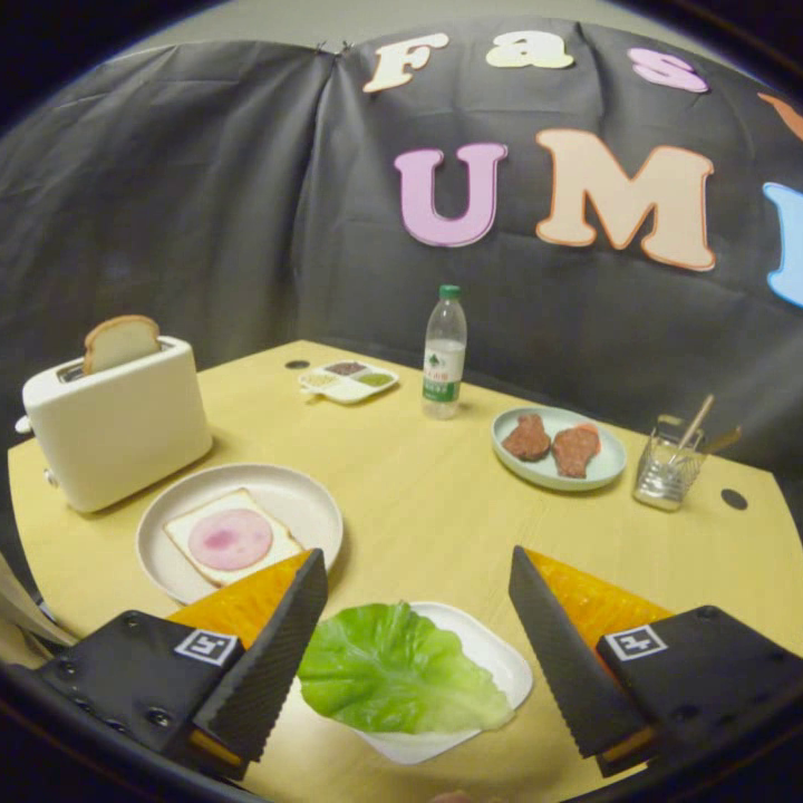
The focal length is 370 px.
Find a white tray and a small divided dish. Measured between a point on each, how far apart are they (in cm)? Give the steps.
White tray: at (501, 669), depth ≈ 21.4 cm
Small divided dish: at (348, 381), depth ≈ 66.0 cm
Gap across the image ≈ 36.1 cm
Depth gap = 66.0 − 21.4 = 44.6 cm
Distance = √(gap across the image² + depth gap²) = √(36.1² + 44.6²) = 57.4 cm
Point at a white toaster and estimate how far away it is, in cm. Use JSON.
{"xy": [116, 429], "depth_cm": 28.3}
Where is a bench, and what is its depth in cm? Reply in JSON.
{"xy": [428, 502], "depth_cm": 41.6}
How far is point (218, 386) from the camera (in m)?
0.632
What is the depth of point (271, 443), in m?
0.488
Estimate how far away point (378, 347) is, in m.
0.990
